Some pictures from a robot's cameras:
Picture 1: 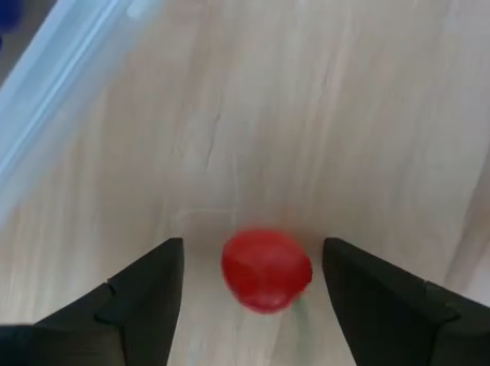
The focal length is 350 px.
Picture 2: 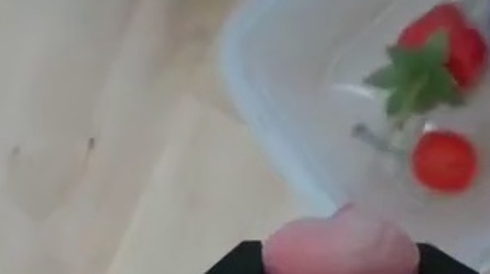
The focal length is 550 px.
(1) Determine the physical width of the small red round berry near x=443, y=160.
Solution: 0.024 metres
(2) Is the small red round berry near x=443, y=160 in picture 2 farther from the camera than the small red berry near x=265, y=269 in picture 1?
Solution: Yes
